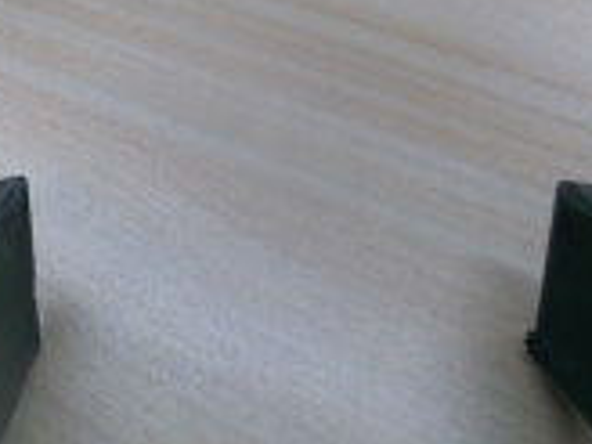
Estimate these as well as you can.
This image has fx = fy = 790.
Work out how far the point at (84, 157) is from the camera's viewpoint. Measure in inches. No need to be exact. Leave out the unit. 5
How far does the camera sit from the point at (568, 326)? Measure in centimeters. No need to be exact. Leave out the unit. 9
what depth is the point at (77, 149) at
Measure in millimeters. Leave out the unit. 121
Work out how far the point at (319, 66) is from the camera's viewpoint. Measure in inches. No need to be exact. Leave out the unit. 5
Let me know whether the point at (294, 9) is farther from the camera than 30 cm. No
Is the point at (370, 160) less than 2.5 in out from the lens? No
